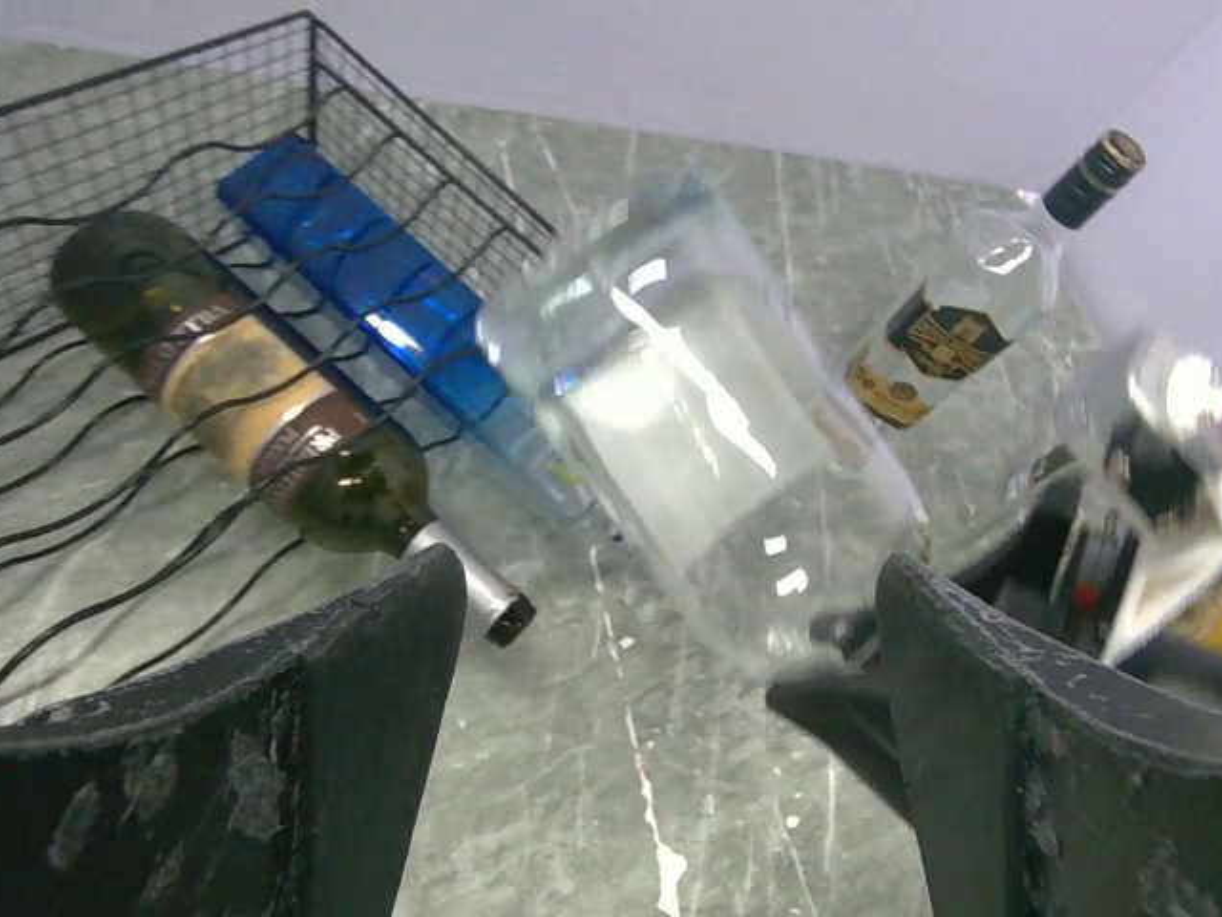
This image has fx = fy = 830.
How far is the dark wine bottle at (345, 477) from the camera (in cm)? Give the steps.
Physical size: about 29.5 cm
Endpoints: (74, 231), (517, 633)
Size in the image = sqrt((517 - 74)^2 + (633 - 231)^2) = 598 px
Distance = focal length * physical size / size in the image = 830 * 29.5 / 598 = 40.9 cm
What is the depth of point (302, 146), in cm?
47.5
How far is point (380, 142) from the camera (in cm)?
59.3
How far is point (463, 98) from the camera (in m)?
0.66
